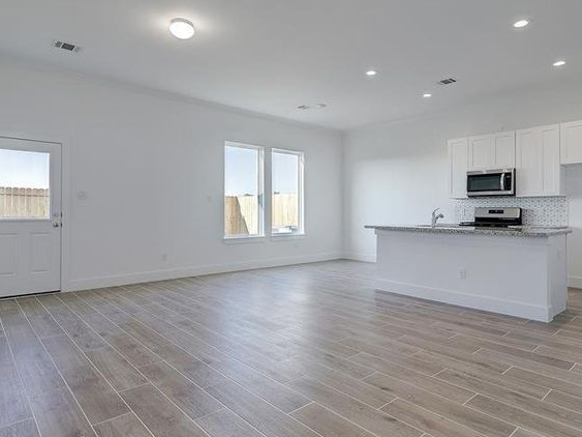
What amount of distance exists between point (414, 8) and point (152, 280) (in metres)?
5.04

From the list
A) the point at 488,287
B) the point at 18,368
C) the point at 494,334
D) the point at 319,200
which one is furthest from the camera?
the point at 319,200

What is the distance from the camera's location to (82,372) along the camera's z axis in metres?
2.78

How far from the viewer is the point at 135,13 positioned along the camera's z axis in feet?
12.1

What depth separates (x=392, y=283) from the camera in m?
5.11

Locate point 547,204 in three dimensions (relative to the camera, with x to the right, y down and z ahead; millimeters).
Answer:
(3880, -215, 5667)

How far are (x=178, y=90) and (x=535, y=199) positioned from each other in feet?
18.8

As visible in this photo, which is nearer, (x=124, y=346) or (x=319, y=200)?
(x=124, y=346)

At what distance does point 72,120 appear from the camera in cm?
540

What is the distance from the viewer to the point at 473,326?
3.63 meters

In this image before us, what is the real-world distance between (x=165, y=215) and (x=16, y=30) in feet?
9.78

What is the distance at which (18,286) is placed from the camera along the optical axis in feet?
16.6

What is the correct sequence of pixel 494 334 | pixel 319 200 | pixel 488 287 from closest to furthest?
pixel 494 334 < pixel 488 287 < pixel 319 200

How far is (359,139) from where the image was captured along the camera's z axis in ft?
28.2

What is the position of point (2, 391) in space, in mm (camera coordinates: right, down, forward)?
(-1756, 1057, 2512)

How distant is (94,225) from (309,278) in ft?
10.7

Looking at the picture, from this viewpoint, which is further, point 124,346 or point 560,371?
point 124,346

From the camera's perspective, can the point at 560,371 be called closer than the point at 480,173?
Yes

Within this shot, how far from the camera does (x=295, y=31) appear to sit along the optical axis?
13.0 ft

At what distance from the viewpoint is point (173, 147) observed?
6313 mm

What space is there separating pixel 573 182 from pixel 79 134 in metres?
7.02

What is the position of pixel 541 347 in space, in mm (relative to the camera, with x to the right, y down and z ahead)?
(2031, 1038, 3071)

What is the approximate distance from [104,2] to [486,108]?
221 inches
